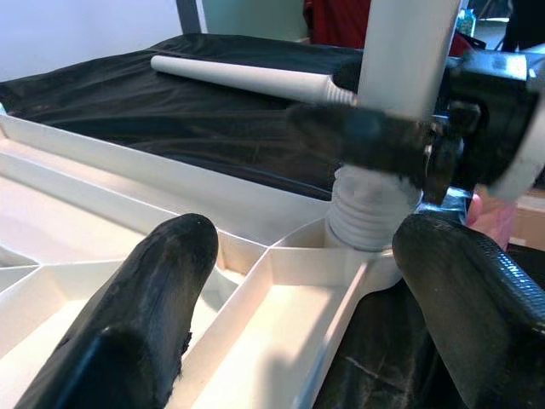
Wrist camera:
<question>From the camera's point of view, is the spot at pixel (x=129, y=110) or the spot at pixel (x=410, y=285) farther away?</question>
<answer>the spot at pixel (x=129, y=110)</answer>
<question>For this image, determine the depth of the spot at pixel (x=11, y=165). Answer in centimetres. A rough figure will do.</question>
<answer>29 centimeters</answer>
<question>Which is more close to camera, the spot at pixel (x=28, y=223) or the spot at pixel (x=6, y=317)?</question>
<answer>the spot at pixel (x=6, y=317)</answer>
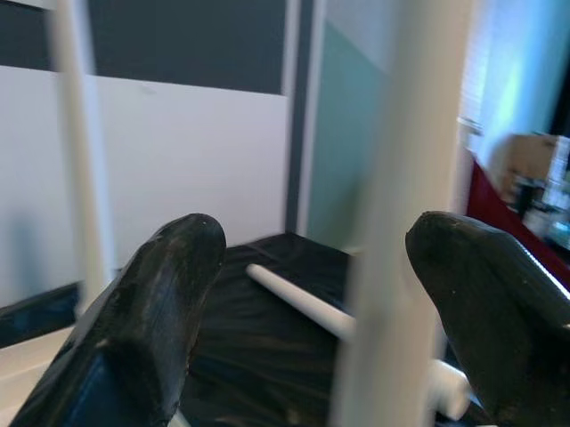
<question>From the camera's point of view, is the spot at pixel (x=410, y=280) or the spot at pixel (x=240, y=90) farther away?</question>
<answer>the spot at pixel (x=240, y=90)</answer>
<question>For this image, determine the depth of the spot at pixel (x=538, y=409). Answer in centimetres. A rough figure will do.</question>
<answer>6 centimeters</answer>
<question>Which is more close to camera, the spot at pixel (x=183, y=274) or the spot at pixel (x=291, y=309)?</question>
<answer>the spot at pixel (x=183, y=274)</answer>
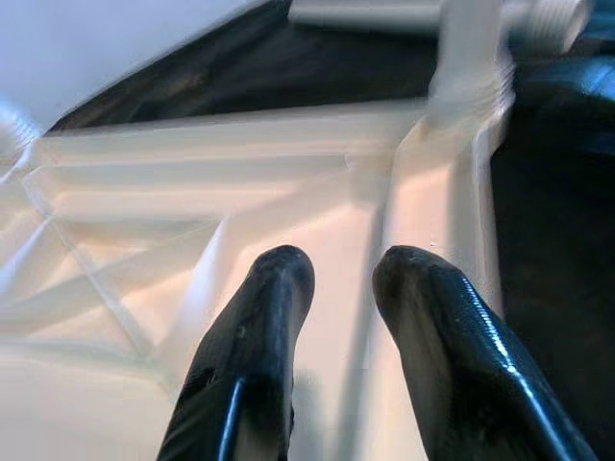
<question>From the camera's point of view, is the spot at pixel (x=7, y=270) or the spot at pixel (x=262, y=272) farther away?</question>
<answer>the spot at pixel (x=7, y=270)</answer>
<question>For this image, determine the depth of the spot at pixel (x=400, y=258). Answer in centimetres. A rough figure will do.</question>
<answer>9 centimeters</answer>
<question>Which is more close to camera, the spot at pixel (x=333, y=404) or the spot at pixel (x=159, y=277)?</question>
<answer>the spot at pixel (x=333, y=404)</answer>
